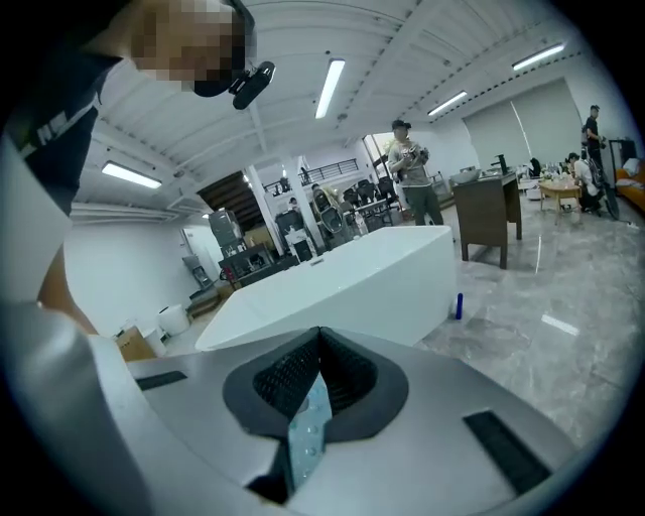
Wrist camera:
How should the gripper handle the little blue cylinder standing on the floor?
Grasp it gently around its sides and lift it straight up so it doesn't tip over.

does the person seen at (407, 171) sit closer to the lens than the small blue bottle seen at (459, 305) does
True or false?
False.

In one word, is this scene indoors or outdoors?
Indoors

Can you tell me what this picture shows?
A fisheye view from a gripper shows a large white tub-like object in a bright room with a shiny tiled floor, desks, equipment and several people.

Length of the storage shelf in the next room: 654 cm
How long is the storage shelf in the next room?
654 cm

